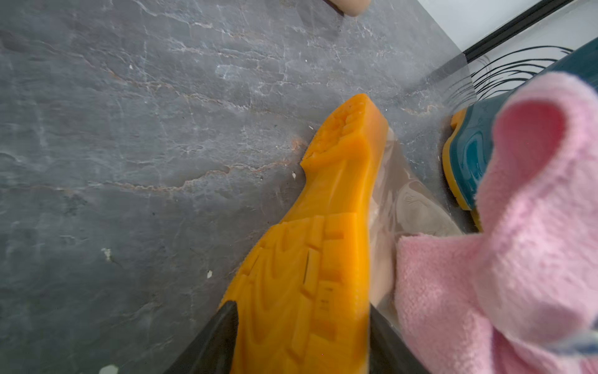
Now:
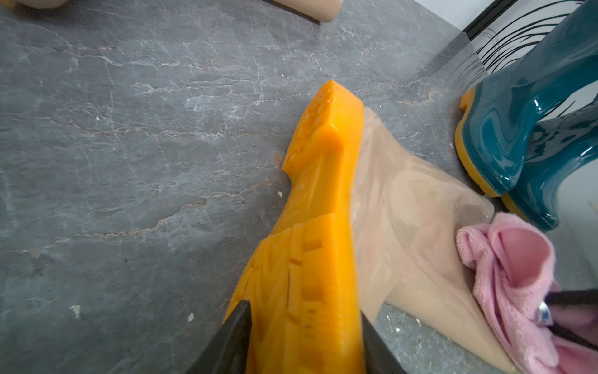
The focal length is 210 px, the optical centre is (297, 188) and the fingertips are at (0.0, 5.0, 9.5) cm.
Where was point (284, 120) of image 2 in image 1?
[303, 106]
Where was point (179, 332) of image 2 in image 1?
[198, 286]
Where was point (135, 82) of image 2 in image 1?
[169, 36]
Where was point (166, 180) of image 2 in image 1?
[193, 143]
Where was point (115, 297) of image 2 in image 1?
[143, 246]
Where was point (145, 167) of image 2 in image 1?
[175, 126]
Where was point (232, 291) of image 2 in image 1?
[242, 262]
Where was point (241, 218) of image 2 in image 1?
[258, 191]
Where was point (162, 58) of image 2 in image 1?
[196, 17]
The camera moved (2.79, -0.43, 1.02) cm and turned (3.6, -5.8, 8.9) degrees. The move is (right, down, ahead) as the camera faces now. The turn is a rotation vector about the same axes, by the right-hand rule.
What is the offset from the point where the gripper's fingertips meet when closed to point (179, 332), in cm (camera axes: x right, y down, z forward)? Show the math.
In image 1: (198, 286)
Lens distortion: small
With the camera's turn undone = (198, 286) rotated by (-3.6, 5.8, -8.9) degrees = (237, 311)
Parallax in x = 237 - 179 = 58 px
Pixels from centre = 237 - 297 = -60 px
Depth = (focal length * move right - pixels from centre * move ahead) / parallax = (210 * 2.79 - (-60) * 1.02) / 58 = (585.9 - (-61.2)) / 58 = 647.1 / 58 = 11.2 cm
Right of the camera ~ -6.3 cm
Down from the camera ~ 7.2 cm
From the fingertips = (right, down, depth) - fingertips = (-6.3, 7.2, 11.2) - (0.0, 5.0, 9.5) = (-6.3, 2.2, 1.7) cm
Between the fingers? no
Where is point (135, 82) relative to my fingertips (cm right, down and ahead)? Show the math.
In image 1: (169, 36)
Lens distortion: small
With the camera's turn undone = (169, 36) rotated by (-3.6, 5.8, -8.9) degrees = (182, 81)
Parallax in x = 182 - 135 = 47 px
Pixels from centre = 182 - 297 = -115 px
Depth = (focal length * move right - pixels from centre * move ahead) / parallax = (210 * 2.79 - (-115) * 1.02) / 47 = (585.9 - (-117.3)) / 47 = 703.2 / 47 = 15.0 cm
Right of the camera ~ -11.6 cm
Down from the camera ~ -7.2 cm
From the fingertips = (right, down, depth) - fingertips = (-11.6, -7.2, 15.0) - (0.0, 5.0, 9.5) = (-11.6, -12.2, 5.5) cm
Between the fingers? no
